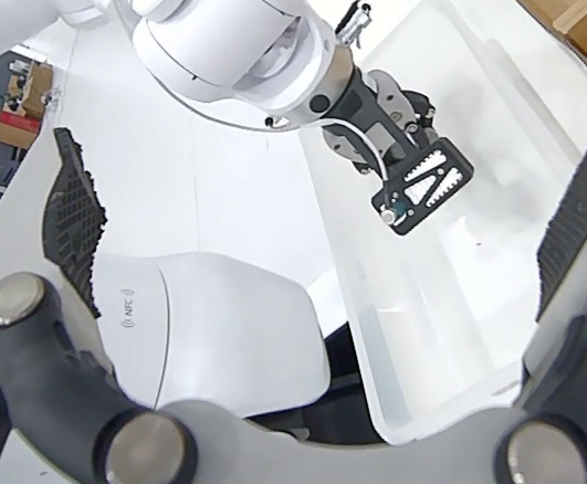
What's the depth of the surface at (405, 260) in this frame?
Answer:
517 millimetres
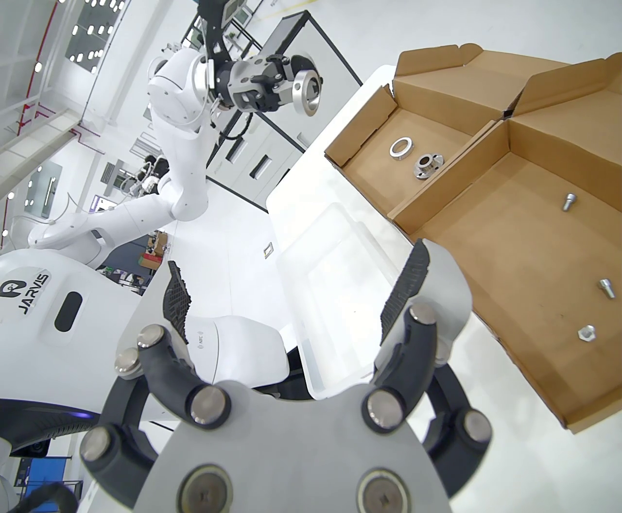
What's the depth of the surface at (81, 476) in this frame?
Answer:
2898 millimetres
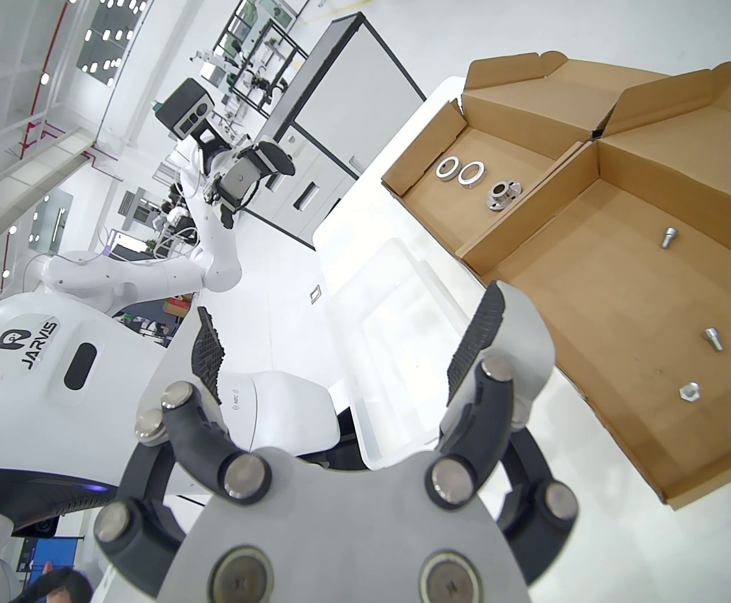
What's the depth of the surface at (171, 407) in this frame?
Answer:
75 millimetres
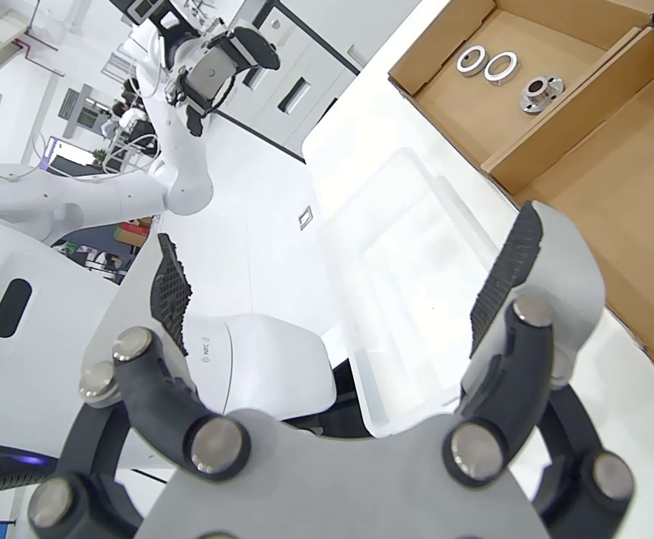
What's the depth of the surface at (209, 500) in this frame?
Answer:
56 millimetres
